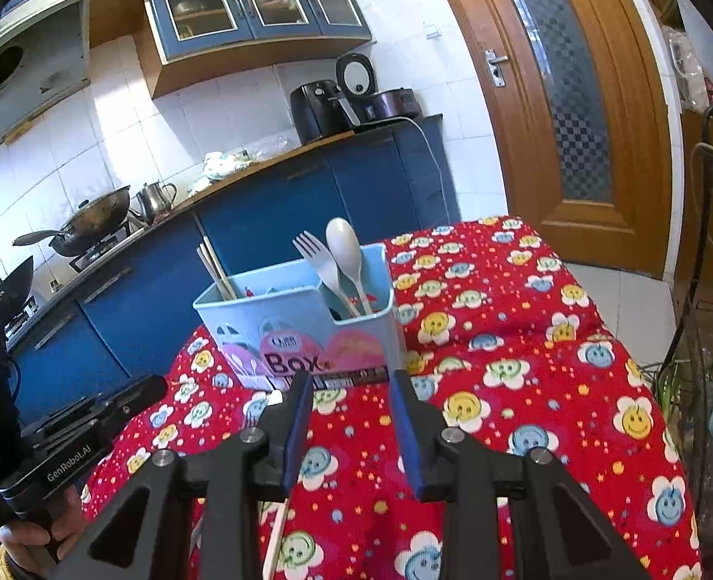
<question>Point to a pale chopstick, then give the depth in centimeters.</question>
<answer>(277, 537), 15.0 cm</answer>
